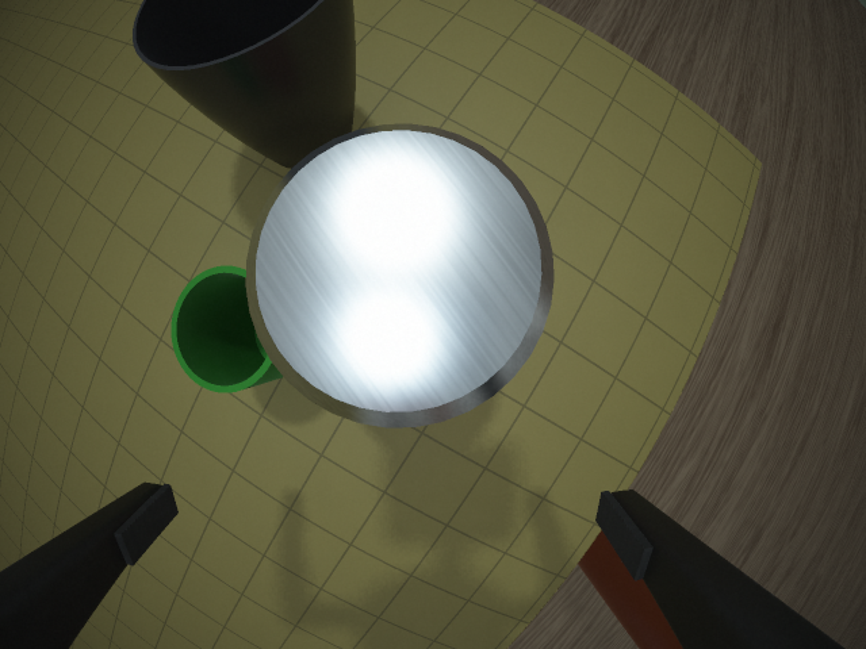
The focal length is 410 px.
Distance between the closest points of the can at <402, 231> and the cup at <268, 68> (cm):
4
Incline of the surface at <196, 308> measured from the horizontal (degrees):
89
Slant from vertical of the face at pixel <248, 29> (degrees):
7
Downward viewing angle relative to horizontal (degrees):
87
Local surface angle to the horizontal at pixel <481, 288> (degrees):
0
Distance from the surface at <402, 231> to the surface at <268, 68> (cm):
8
